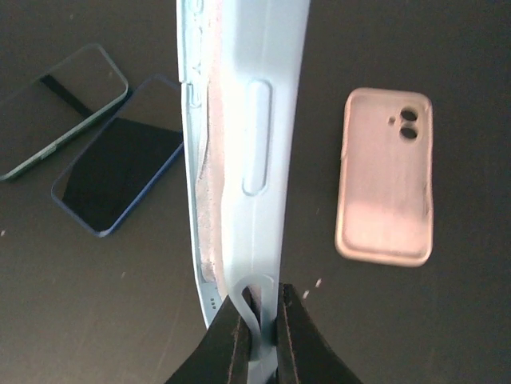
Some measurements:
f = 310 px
How far should the jaws open to grab the phone at (x=386, y=196)? Tell me briefly.
About 3.0 inches across.
